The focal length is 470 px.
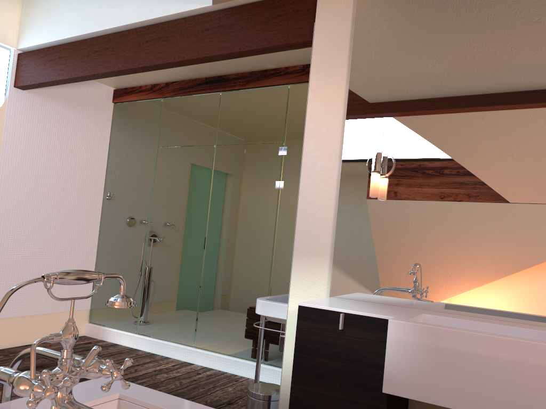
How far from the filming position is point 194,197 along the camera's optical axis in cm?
418

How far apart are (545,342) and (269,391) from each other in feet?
4.95

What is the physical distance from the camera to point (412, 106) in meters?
2.23

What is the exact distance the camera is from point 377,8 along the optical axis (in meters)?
2.39

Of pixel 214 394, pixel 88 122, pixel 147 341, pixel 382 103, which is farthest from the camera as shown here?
pixel 88 122

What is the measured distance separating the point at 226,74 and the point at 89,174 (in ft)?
5.51

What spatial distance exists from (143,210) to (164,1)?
6.44 feet

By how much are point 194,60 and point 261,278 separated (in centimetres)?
171

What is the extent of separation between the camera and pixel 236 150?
4.01 m

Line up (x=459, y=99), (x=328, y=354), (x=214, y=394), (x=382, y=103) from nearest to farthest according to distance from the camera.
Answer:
(x=328, y=354)
(x=459, y=99)
(x=382, y=103)
(x=214, y=394)

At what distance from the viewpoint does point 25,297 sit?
4.15 metres

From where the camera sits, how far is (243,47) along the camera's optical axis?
9.20ft

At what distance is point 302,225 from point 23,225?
111 inches

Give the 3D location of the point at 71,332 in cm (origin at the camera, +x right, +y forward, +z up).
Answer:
(-42, 98, -23)

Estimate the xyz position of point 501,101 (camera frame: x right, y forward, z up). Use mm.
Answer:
(984, 2035, 523)

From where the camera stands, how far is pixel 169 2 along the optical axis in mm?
3144

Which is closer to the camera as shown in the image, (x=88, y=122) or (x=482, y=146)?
(x=482, y=146)

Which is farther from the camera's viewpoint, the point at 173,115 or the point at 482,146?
the point at 173,115

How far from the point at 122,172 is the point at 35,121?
2.92 ft

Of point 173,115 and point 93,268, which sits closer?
point 173,115

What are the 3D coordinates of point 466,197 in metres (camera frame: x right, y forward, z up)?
(0.84, 2.06, 0.11)

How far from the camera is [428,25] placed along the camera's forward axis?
2.24 m

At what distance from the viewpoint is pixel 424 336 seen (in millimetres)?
1684
